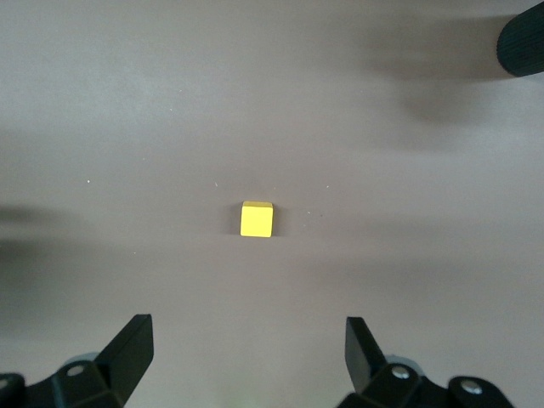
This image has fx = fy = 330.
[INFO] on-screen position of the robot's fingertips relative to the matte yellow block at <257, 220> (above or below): below
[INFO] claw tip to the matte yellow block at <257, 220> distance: 0.370 metres
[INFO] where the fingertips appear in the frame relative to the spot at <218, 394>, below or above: above
